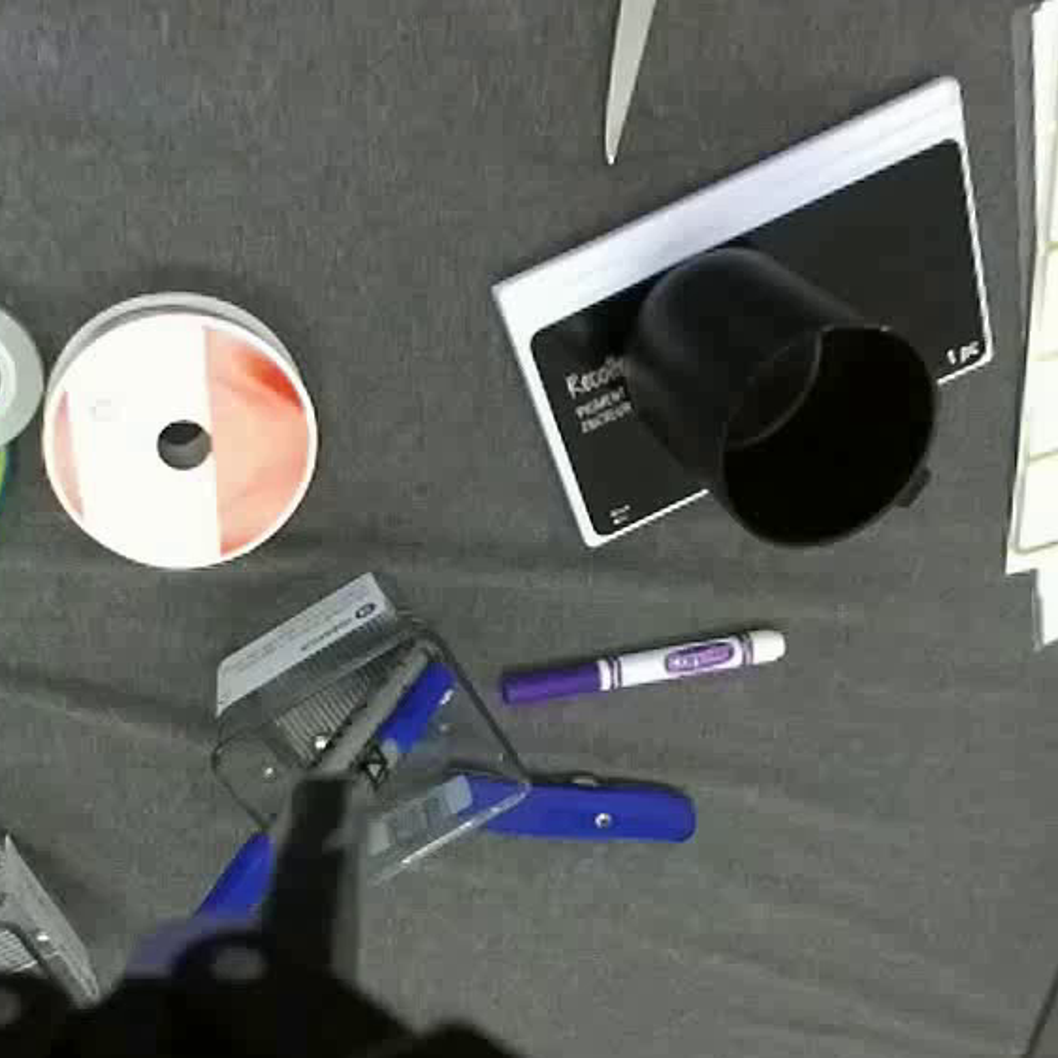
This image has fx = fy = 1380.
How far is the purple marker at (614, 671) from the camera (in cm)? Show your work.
True span ≈ 14.1 cm
Endpoints: (501, 691), (783, 643)
Apparent span = sqrt((783 - 501)^2 + (691 - 643)^2) = 286 px
Depth = focal length * true span / apparent span = 1380 * 14.1 / 286 = 68.0 cm
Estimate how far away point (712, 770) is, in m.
0.71
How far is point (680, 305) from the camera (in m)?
0.53
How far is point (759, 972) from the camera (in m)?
0.80
